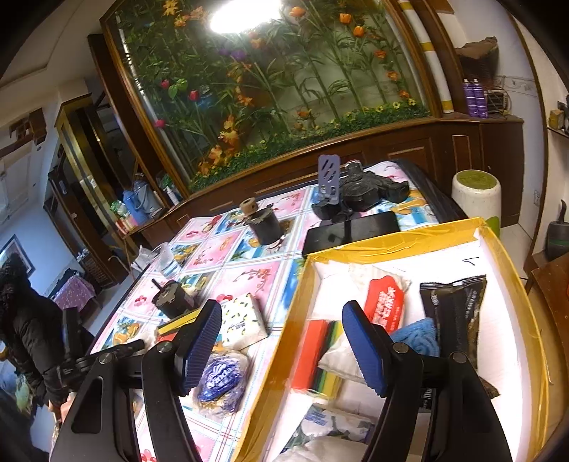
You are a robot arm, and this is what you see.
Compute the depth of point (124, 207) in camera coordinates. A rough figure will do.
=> 178 centimeters
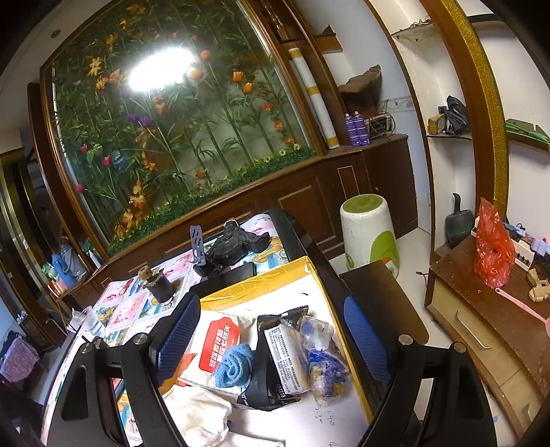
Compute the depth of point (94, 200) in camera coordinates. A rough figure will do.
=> 121 centimeters
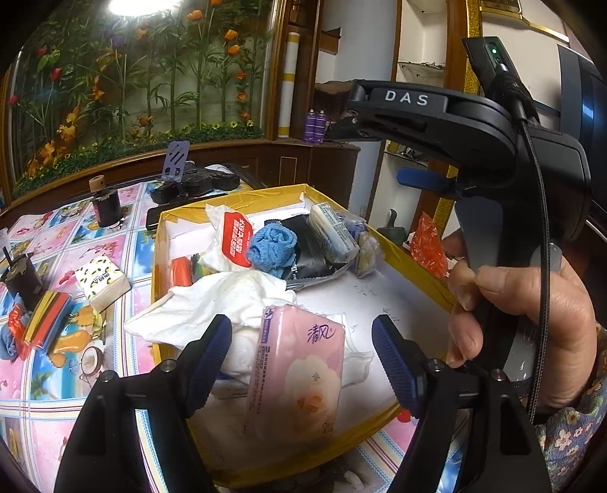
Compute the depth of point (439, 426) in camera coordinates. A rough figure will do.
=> 4 centimeters
